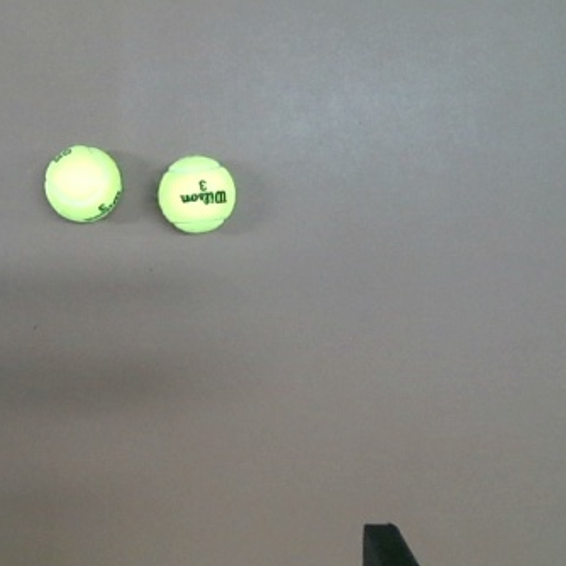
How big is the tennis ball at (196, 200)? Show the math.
Real size ≈ 6.6 cm
Endpoints: (196, 156), (196, 233)
Size in pixels = 233 − 156 = 77 px
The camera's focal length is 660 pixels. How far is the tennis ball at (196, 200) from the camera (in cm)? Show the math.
Distance from the camera = focal length × real size / size in pixels = 660 × 6.6 / 77 = 56.6 cm
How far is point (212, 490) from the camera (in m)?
0.673
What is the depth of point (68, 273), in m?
0.637
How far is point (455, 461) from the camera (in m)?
0.662
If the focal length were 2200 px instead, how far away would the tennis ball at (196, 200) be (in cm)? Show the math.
Distance from the camera = focal length × real size / size in pixels = 2200 × 6.6 / 77 = 188.6 cm
